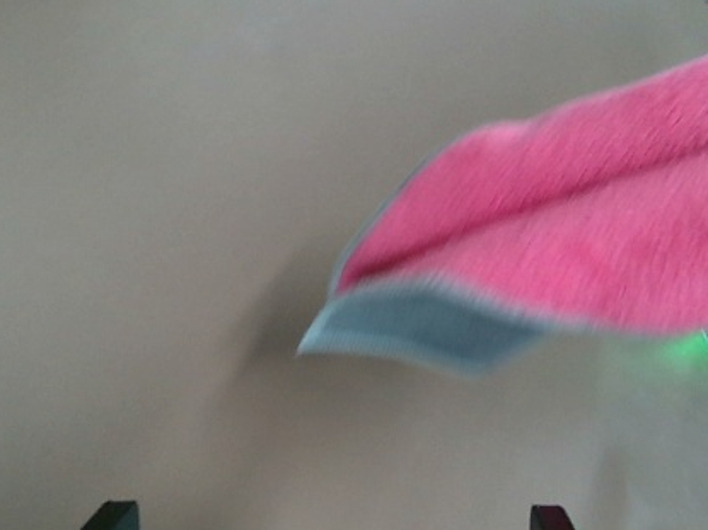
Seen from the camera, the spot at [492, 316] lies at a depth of 0.279 m.
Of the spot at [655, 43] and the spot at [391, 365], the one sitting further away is the spot at [655, 43].
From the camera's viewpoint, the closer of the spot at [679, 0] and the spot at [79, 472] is the spot at [79, 472].
